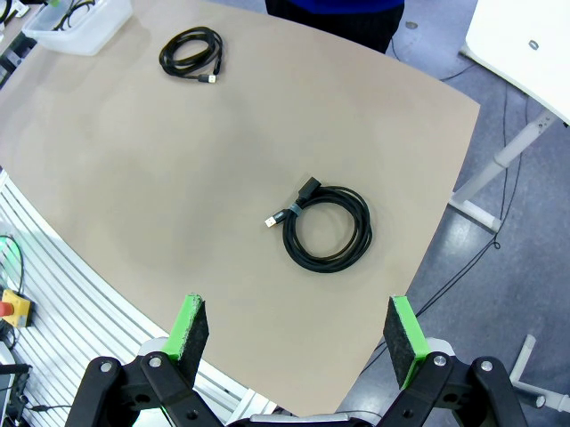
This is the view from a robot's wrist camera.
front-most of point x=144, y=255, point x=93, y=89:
Point x=144, y=255.
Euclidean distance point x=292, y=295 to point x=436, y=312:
105 centimeters.
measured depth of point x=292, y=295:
44 centimeters.
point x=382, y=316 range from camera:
42 centimeters.
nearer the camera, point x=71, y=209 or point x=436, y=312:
Point x=71, y=209.
